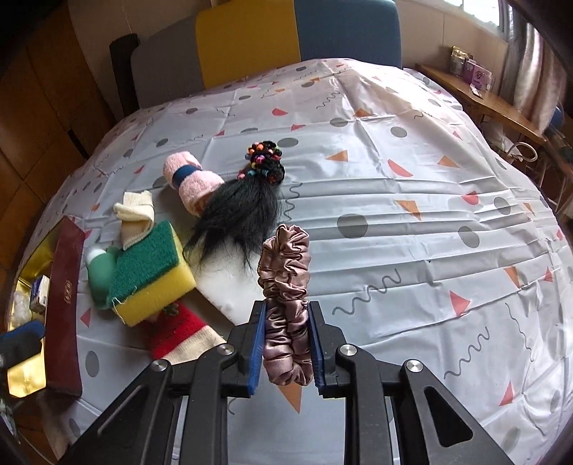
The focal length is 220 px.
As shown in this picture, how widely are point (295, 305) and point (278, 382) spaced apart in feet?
0.138

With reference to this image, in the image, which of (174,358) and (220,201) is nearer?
(174,358)

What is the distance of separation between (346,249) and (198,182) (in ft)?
0.539

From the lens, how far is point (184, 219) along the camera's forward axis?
9.34 inches

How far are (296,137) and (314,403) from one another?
1.065ft

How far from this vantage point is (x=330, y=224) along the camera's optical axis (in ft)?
0.688

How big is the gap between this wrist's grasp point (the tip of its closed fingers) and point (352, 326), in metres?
0.064

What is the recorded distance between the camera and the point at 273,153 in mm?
234

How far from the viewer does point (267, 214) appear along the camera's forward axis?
20.1cm

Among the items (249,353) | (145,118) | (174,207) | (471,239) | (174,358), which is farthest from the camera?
(145,118)

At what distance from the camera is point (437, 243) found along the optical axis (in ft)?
0.601

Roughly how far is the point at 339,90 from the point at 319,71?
14.1cm

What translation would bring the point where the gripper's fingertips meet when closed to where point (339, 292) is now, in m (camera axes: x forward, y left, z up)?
(0.046, -0.044, 0.002)

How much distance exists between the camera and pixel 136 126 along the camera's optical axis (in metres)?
0.465

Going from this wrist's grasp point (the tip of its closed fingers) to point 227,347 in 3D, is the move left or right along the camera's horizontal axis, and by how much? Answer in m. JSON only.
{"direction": "left", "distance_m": 0.023}

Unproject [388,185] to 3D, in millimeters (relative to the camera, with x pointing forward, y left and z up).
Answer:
(227, -120, 75)

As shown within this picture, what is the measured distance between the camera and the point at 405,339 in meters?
0.146

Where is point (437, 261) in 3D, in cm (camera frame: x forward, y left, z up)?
(17.4, -14.6, -1.1)

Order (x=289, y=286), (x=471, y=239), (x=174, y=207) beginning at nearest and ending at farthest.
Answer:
(x=289, y=286) → (x=471, y=239) → (x=174, y=207)

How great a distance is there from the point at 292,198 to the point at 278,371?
0.178 metres

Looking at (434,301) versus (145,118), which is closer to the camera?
(434,301)

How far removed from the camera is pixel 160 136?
0.396 meters

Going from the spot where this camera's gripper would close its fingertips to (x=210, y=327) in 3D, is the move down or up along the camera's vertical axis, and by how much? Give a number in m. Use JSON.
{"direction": "down", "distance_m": 0.026}

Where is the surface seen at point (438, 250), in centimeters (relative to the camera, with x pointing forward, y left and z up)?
(17.9, -15.2, -0.1)

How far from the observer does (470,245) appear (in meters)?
0.174

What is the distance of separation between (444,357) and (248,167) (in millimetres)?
269

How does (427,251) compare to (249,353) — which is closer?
(249,353)
